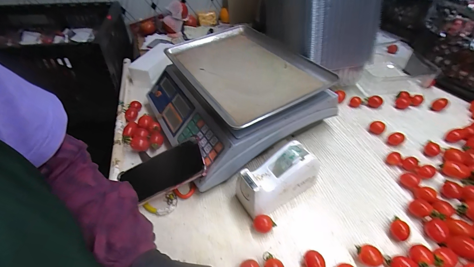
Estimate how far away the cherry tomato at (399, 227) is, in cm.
33.3
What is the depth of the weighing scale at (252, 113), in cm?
52.0
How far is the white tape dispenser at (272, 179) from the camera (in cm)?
38.2
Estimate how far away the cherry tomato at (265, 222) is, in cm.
35.6
